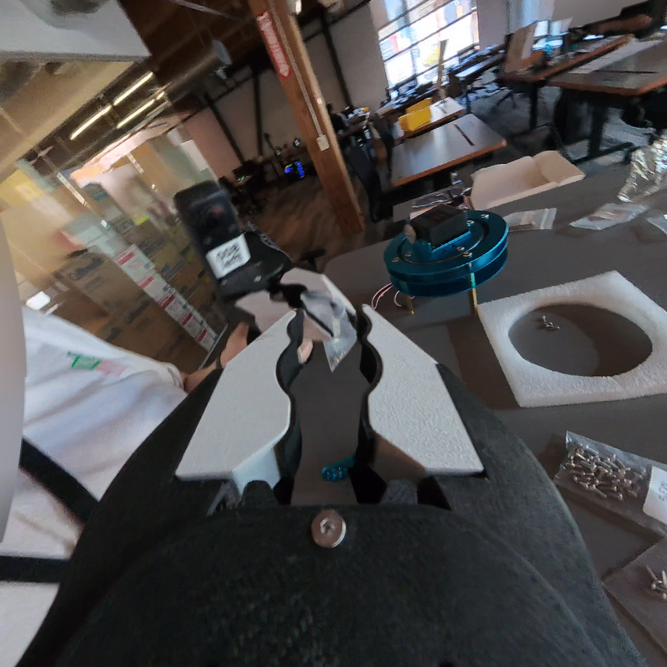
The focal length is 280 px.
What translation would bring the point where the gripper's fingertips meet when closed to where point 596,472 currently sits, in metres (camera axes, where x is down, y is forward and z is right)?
(0.096, 0.013, 0.158)

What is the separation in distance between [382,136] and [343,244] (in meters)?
1.407

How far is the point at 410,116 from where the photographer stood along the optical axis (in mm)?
3148

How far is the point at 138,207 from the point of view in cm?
251.2

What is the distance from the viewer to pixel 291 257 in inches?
150.39

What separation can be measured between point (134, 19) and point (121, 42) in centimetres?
239.9

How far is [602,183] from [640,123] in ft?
8.147

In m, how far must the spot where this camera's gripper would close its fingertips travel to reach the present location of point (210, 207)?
0.158

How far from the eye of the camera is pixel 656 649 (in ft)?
0.399

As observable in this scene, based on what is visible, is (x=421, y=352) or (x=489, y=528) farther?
(x=421, y=352)

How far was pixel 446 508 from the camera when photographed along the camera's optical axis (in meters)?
0.057

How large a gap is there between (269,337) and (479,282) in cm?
22.9

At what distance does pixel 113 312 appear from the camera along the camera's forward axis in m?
2.128

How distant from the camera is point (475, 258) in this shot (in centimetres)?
24.7

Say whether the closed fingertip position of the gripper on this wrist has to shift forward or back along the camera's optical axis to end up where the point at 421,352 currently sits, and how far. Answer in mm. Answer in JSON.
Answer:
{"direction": "back", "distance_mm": 52}

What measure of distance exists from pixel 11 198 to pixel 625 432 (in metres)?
4.678

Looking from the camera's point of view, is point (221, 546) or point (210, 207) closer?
point (221, 546)

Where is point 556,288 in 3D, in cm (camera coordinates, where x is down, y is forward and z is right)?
(-4.3, 26.6, 21.2)

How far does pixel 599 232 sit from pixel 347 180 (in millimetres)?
3453

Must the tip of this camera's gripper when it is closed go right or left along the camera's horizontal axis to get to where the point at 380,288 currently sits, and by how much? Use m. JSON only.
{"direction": "right", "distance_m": 0.070}

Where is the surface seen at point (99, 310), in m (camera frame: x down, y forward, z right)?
(-0.169, 2.080, -1.736)

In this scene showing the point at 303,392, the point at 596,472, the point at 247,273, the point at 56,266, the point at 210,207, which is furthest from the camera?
the point at 56,266

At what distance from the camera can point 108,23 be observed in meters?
2.483

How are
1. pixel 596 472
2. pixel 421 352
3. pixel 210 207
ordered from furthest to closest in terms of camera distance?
1. pixel 210 207
2. pixel 596 472
3. pixel 421 352

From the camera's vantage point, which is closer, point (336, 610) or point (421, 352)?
point (336, 610)

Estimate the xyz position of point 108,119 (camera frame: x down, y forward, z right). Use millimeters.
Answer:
(-2227, 2915, -2347)

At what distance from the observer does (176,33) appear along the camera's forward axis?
4.502 metres
